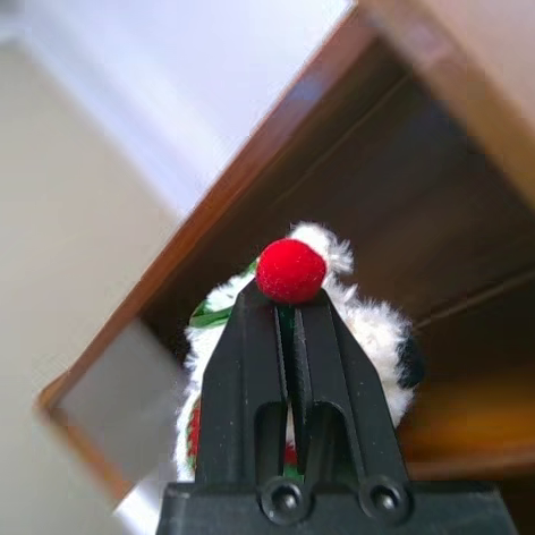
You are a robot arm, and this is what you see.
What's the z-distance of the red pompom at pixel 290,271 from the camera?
About 8.9 cm
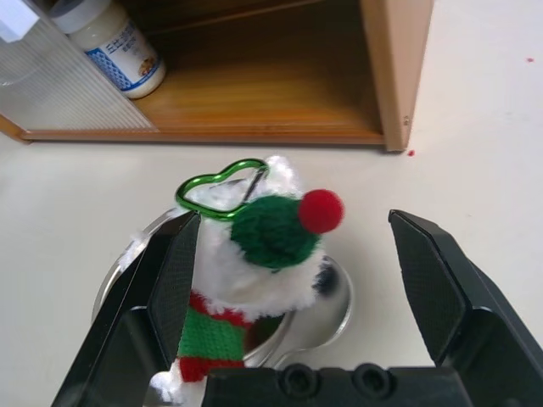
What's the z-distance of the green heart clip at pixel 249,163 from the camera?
About 14.1 cm
